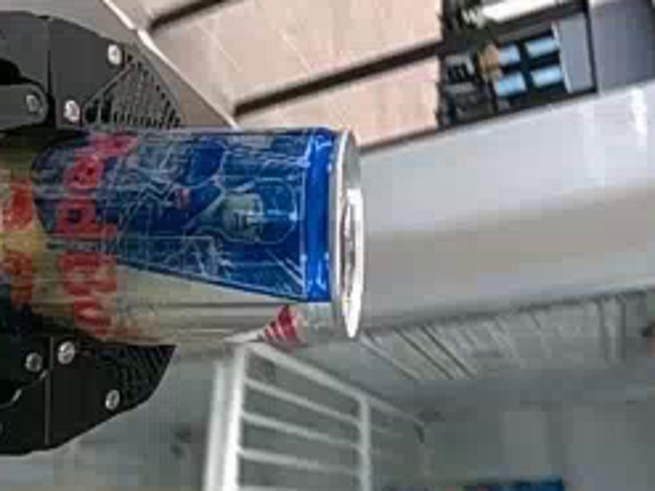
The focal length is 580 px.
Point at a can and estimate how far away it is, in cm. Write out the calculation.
Pixel: (163, 237)
Edges: (124, 134), (124, 341)
Size in pixels = 341 − 134 = 207 px
True size ≈ 4.9 cm
Depth = focal length × true size ÷ size in pixels = 580 × 4.9 ÷ 207 = 13.7 cm
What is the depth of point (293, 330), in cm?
13.4
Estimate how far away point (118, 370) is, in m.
0.148
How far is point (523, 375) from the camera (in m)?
0.423
